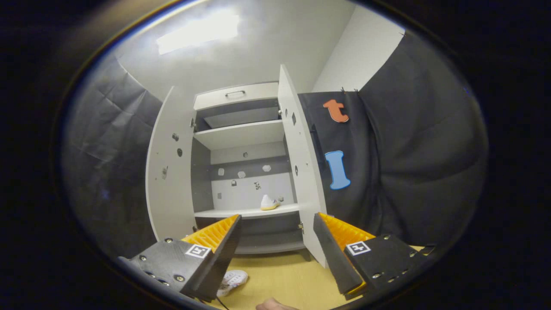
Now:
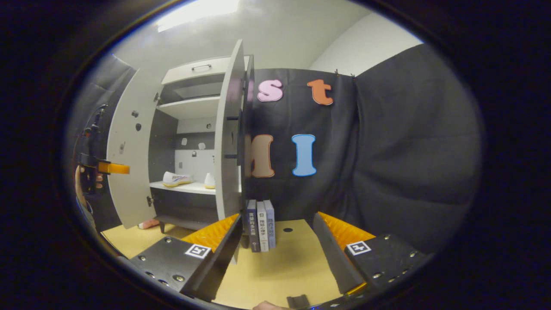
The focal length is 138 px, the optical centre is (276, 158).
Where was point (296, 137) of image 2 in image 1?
[327, 155]
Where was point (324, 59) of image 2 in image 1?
[322, 83]
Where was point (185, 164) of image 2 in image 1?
[224, 194]
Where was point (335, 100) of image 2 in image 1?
[350, 116]
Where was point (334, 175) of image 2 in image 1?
[366, 182]
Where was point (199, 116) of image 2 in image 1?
[233, 146]
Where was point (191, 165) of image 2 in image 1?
[232, 195]
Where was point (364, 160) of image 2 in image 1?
[387, 163]
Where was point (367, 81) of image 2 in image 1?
[370, 92]
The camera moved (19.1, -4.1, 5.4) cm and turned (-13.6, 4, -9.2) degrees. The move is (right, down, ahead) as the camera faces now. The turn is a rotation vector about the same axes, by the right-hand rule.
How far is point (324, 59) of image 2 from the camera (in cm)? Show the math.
In image 1: (322, 83)
Lens distortion: too large to triangulate
Estimated depth ≈ 142.2 cm
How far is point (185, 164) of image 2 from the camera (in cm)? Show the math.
In image 1: (224, 194)
Lens distortion: too large to triangulate
Estimated depth ≈ 75.8 cm
